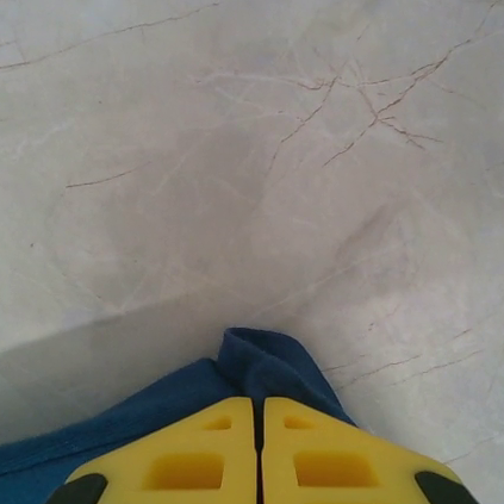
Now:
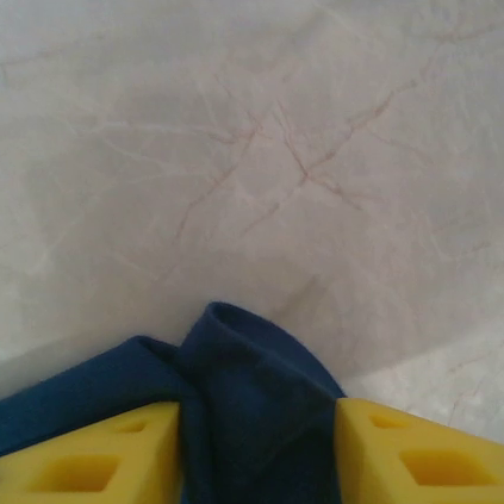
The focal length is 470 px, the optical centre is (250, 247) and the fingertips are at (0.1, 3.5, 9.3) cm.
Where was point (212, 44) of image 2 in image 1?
[301, 10]
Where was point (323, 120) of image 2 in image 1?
[391, 72]
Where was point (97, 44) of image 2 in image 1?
[213, 10]
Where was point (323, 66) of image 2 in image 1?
[392, 27]
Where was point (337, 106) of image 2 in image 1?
[403, 60]
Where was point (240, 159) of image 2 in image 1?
[322, 103]
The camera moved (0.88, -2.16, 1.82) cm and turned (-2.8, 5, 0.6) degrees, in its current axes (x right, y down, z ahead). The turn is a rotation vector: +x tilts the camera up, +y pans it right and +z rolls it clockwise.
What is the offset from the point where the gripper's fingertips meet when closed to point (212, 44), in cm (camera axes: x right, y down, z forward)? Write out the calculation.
In image 1: (301, 10)
Lens distortion: small
With the camera's turn undone = (301, 10) rotated by (2.8, -5, -0.6) degrees = (258, -18)
Shift in y = -18 - 44 = -62 px
Pixels from centre = -18 - 247 = -265 px
Depth = (focal length × move down - pixels from centre × move ahead) / shift = (470 × (-2.16) - (-265) × 1.82) / (-62) = (-1015.2 - (-482.3)) / (-62) = -532.9 / (-62) = 8.6 cm
Right of the camera = (x - centre x) × depth / focal length = (212 - 250) × 8.6 / 470 = -0.7 cm
Down from the camera = (y - centre y) × depth / focal length = (44 - 247) × 8.6 / 470 = -3.7 cm
Offset = (right, down, depth) - fingertips = (-0.7, -3.7, 8.6) - (0.1, 3.5, 9.3) = (-0.8, -7.2, -0.7) cm
If I closed now, would that point be between the fingertips? no
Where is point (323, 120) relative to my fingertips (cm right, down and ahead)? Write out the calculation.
In image 1: (391, 72)
Lens distortion: small
With the camera's turn undone = (391, 72) rotated by (2.8, -5, -0.6) degrees = (348, 48)
Shift in y = 48 - 120 = -72 px
Pixels from centre = 48 - 247 = -199 px
Depth = (focal length × move down - pixels from centre × move ahead) / shift = (470 × (-2.16) - (-199) × 1.82) / (-72) = (-1015.2 - (-362.18)) / (-72) = -653.02 / (-72) = 9.1 cm
Right of the camera = (x - centre x) × depth / focal length = (323 - 250) × 9.1 / 470 = 1.4 cm
Down from the camera = (y - centre y) × depth / focal length = (120 - 247) × 9.1 / 470 = -2.5 cm
Offset = (right, down, depth) - fingertips = (1.4, -2.5, 9.1) - (0.1, 3.5, 9.3) = (1.3, -6.0, -0.2) cm
If I closed now, would that point be between the fingertips? no
